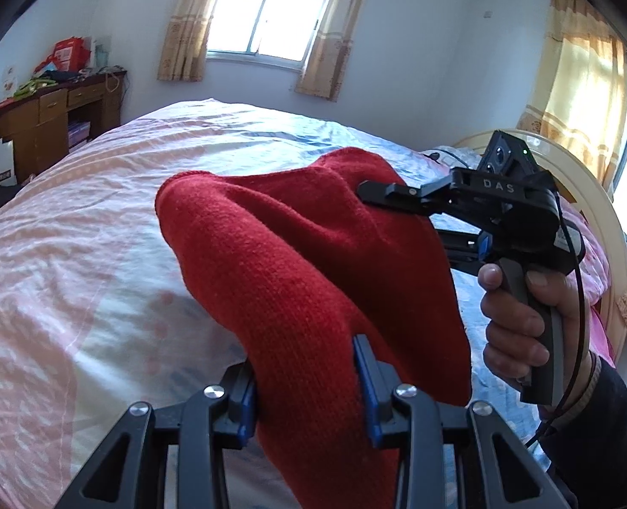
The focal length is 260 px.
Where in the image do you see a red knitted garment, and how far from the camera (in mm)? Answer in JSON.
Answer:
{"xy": [301, 258], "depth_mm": 112}

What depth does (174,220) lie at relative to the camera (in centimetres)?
12.7

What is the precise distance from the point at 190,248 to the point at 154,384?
10.6cm

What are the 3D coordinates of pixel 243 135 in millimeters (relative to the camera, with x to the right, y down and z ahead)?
(-192, -338, 660)

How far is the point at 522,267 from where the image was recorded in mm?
144

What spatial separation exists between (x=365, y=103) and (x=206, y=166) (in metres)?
2.041

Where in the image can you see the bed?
(84, 241)

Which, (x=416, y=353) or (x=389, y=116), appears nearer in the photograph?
(x=416, y=353)

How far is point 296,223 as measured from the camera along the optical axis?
0.464 feet

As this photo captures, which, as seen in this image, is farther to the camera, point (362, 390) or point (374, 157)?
point (374, 157)

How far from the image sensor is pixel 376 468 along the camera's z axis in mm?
68

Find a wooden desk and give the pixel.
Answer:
(58, 114)

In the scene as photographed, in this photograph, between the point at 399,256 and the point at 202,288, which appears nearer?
the point at 202,288

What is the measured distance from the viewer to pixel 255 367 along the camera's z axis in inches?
3.34

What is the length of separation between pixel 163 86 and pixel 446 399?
248.7cm

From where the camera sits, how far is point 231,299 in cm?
9.6

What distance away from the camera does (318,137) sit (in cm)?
87.1

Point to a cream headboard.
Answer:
(590,207)

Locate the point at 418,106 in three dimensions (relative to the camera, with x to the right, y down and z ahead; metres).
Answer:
(0.986, -1.420, 2.027)

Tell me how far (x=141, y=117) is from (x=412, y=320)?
1.005 metres

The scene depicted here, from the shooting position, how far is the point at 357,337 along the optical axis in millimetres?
103
